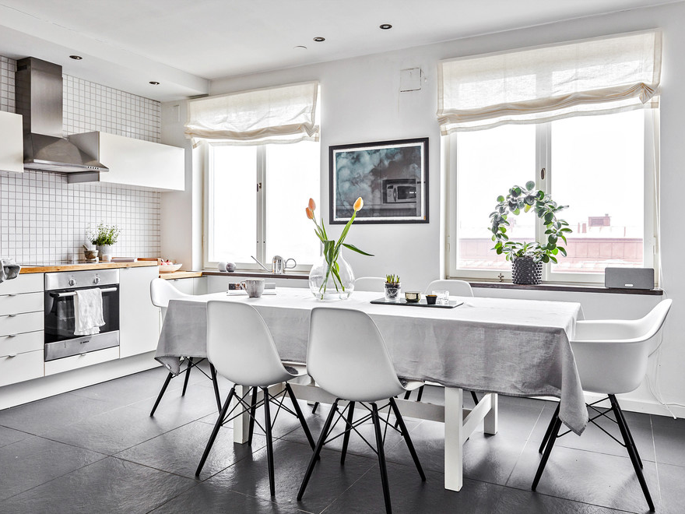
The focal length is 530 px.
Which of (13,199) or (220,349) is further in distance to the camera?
(13,199)

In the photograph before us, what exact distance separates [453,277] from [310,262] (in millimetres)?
1363

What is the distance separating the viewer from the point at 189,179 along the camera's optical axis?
5.44 m

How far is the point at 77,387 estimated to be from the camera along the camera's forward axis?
420 cm

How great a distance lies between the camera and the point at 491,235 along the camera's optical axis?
423 cm

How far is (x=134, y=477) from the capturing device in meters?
2.61

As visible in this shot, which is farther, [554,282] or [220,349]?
[554,282]

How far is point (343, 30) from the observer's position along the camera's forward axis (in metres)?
4.08

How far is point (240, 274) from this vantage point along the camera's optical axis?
5.18 m

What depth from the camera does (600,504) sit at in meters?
2.32

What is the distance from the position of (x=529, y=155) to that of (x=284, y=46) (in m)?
2.19

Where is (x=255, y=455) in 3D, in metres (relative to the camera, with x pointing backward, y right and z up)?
(-2.87, -0.47, -1.07)

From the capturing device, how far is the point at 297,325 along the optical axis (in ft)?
8.99

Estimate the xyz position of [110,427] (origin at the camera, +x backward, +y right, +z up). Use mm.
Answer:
(-3330, -1452, -1063)

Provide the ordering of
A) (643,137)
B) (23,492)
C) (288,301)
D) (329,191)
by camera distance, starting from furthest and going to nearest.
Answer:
(329,191)
(643,137)
(288,301)
(23,492)

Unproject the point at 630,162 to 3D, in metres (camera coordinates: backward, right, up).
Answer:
(-3.74, 2.05, 0.67)

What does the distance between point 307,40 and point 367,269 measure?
1.95 metres

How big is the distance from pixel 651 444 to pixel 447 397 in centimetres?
146

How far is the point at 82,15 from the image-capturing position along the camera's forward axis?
3.82 metres

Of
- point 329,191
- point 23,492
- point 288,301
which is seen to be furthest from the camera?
point 329,191

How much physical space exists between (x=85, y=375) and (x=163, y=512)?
7.78ft

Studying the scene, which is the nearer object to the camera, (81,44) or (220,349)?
(220,349)

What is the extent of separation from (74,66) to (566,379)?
4463mm
